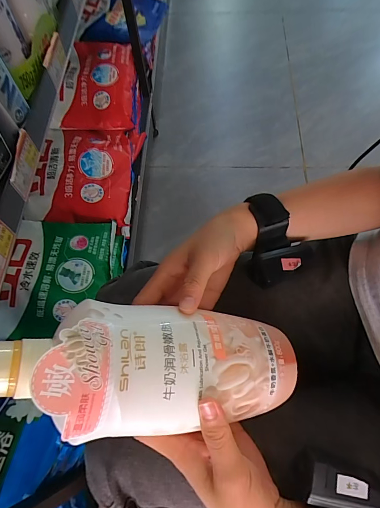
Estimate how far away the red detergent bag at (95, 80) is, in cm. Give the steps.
Edges: (54, 110), (140, 110)
Actual size ≈ 21.5 cm
Size in pixels = 140 - 54 = 86 px
Focal length ≈ 320 px
Depth = focal length · actual size / size in pixels = 320 · 21.5 / 86 = 80.0 cm
